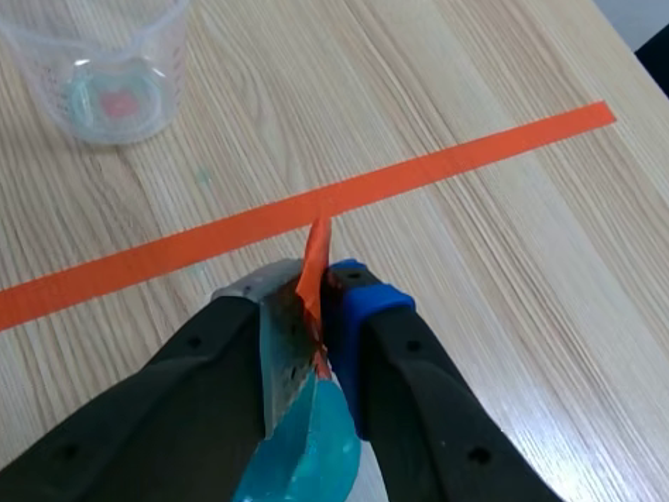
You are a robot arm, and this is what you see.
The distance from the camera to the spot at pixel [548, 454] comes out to 0.287m.
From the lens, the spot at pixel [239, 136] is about 0.338m away.
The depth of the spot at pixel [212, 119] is 0.340m.
